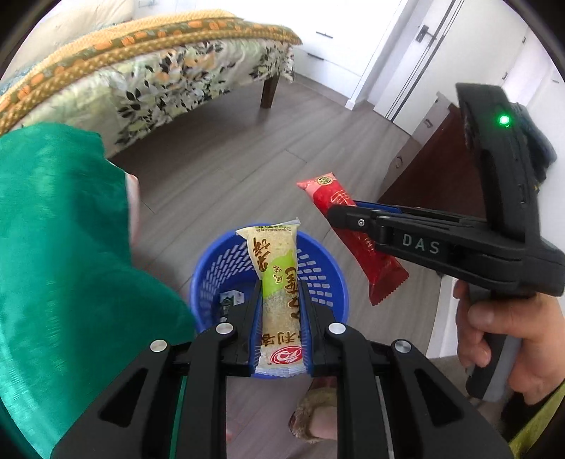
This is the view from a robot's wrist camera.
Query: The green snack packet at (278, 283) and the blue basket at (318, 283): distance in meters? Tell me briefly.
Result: Looks like 0.326 m.
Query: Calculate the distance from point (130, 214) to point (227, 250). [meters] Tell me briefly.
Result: About 0.181 m.
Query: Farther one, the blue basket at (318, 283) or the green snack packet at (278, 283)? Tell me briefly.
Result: The blue basket is deeper.
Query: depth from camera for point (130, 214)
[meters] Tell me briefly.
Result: Depth: 0.248 m.
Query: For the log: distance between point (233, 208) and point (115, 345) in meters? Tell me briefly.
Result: It's about 0.616 m.
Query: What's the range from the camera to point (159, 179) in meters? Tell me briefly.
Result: About 0.665 m.
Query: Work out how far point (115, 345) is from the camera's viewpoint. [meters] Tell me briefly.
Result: 0.096 m, roughly.
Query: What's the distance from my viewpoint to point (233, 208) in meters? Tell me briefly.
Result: Close to 0.688 m.
